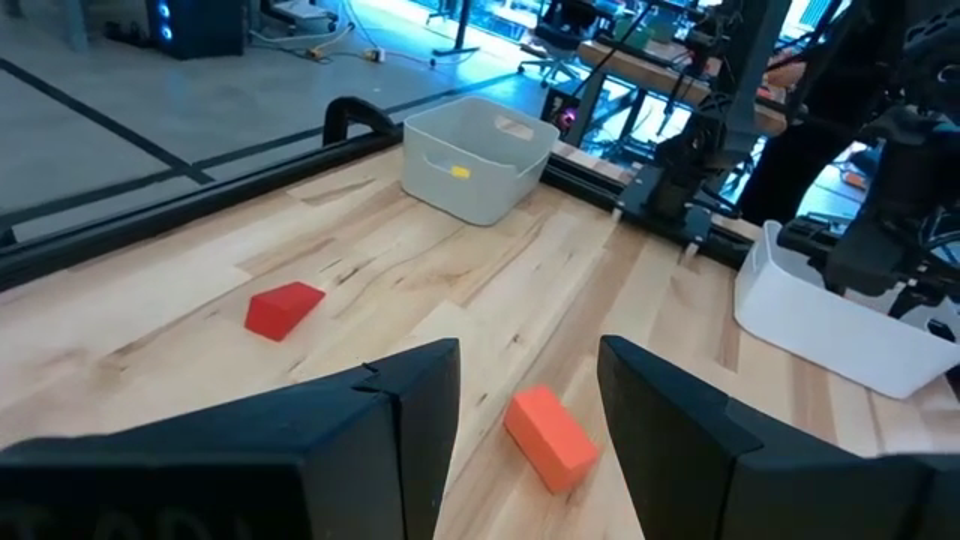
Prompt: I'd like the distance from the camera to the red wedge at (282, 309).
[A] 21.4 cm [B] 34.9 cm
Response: B

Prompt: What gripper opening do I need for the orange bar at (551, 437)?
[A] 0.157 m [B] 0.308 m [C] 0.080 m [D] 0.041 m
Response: D

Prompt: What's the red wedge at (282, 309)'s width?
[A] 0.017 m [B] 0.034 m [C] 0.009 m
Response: B

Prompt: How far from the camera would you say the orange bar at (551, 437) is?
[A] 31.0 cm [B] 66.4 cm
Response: A

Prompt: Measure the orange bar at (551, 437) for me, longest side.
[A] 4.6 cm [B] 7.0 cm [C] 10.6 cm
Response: B

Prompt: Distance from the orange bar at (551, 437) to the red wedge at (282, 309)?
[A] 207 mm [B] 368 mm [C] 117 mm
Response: A

